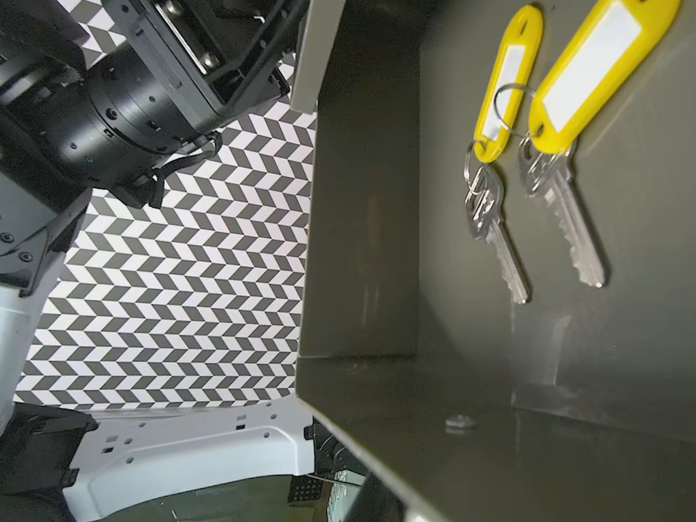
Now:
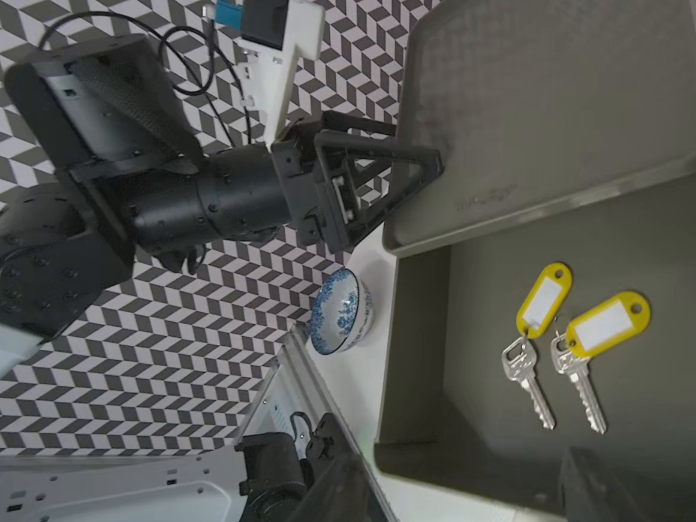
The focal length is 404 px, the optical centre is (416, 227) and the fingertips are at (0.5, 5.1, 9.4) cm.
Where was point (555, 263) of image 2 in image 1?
[519, 11]
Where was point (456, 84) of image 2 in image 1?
out of view
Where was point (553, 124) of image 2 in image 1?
out of view
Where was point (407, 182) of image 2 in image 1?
out of view
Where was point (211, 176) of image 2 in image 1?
[99, 77]
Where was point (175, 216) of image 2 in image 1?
[82, 135]
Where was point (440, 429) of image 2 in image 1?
[419, 339]
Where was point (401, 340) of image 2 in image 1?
[319, 218]
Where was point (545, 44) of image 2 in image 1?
out of view
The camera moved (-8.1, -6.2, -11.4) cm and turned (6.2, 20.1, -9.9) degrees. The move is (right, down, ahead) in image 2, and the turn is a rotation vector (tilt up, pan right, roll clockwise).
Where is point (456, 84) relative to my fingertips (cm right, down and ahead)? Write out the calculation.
Same point in image 1: out of view, so can't triangulate
Depth by eye ≈ 28.2 cm
Right of the camera ≈ 2.8 cm
Down from the camera ≈ -9.4 cm
Offset = (right, down, depth) - fingertips = (2.8, -9.4, 28.2) - (0.5, 5.1, 9.4) = (2.3, -14.5, 18.8) cm
Between the fingers? no
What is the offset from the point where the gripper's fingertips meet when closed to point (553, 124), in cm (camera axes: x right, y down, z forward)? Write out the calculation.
Same point in image 1: out of view, so can't triangulate
Depth by eye ≈ 21.0 cm
Right of the camera ≈ 7.1 cm
Down from the camera ≈ -5.0 cm
Offset = (right, down, depth) - fingertips = (7.1, -5.0, 21.0) - (0.5, 5.1, 9.4) = (6.6, -10.1, 11.6) cm
Between the fingers? no
